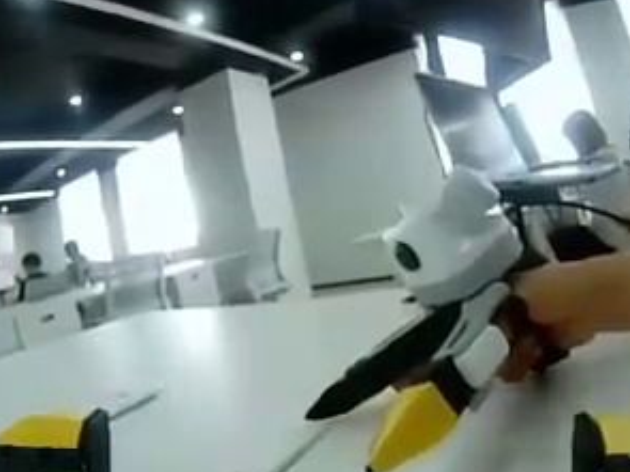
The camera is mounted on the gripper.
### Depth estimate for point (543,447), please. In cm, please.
21.8

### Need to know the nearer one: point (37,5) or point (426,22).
point (426,22)

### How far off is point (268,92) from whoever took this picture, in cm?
486.1

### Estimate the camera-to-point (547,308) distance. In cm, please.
27.3

